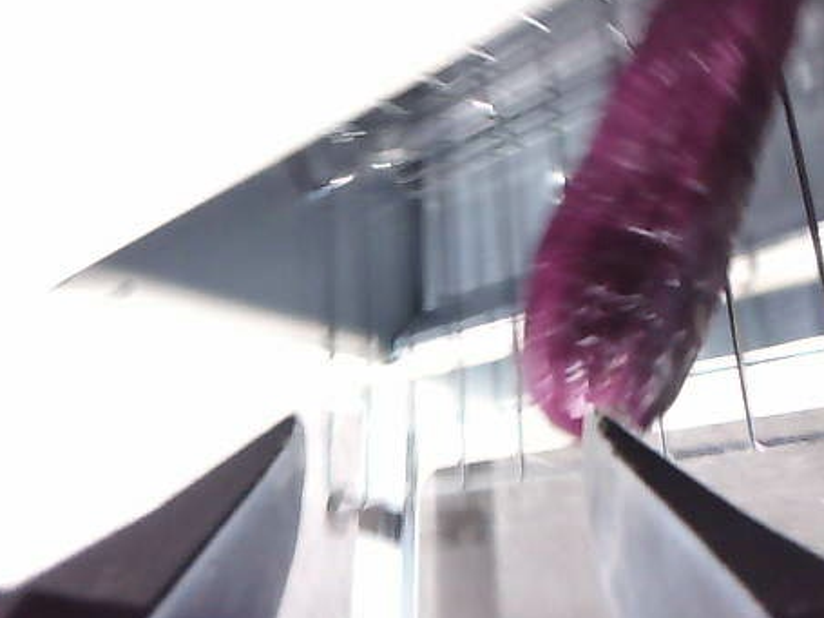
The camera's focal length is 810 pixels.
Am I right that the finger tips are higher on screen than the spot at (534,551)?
Yes.
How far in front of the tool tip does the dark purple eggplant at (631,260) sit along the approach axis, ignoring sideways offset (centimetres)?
Estimated 6.3 cm.
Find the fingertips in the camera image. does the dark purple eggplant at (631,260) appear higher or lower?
In the camera image, the dark purple eggplant at (631,260) appears higher than the fingertips.
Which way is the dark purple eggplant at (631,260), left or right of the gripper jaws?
For the dark purple eggplant at (631,260), it's right.
